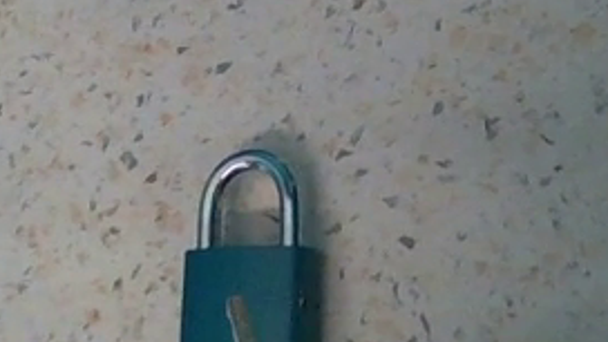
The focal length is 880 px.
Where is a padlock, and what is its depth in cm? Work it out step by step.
Pixel: (251, 296)
Endpoints: (186, 268), (320, 275)
Size in the image = sqrt((320 - 186)^2 + (275 - 268)^2) = 134 px
Physical size: about 2.4 cm
Depth = focal length * physical size / size in the image = 880 * 2.4 / 134 = 15.8 cm
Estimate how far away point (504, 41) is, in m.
0.144
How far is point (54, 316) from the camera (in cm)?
18.3
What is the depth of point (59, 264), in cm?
18.5
